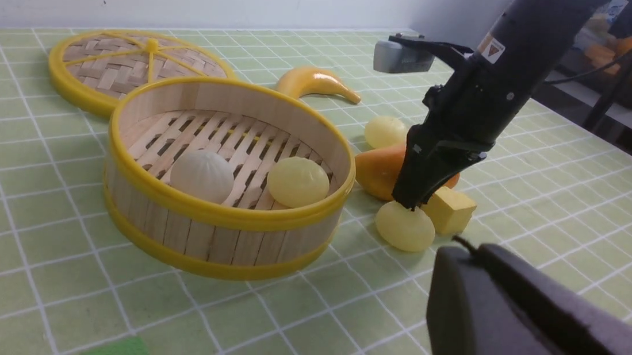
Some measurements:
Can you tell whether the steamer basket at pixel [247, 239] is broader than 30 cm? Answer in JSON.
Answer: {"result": false}
